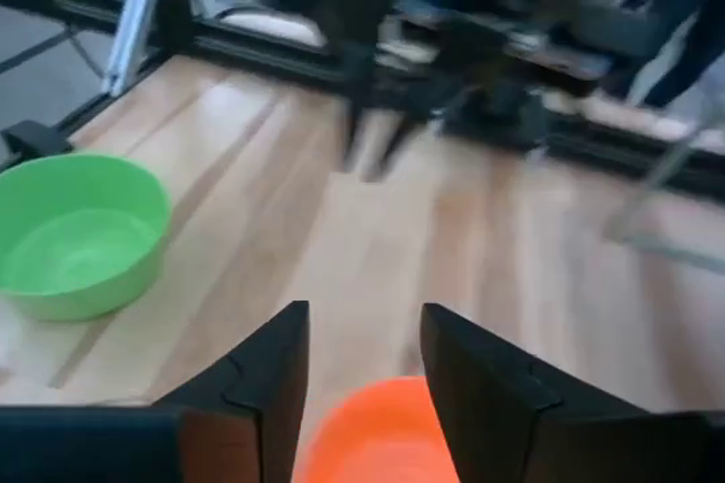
Image up/down needed from the tool axis for the plain orange bowl seen at (x=377, y=443)	down
side offset from the jaws to the plain orange bowl seen at (x=377, y=443) (inches)	0.6 to the right
lateral correction for the bright green mini bowl seen at (x=58, y=230)	left
fingers to the bright green mini bowl seen at (x=58, y=230) forward along the gripper's axis (inches)	7.5
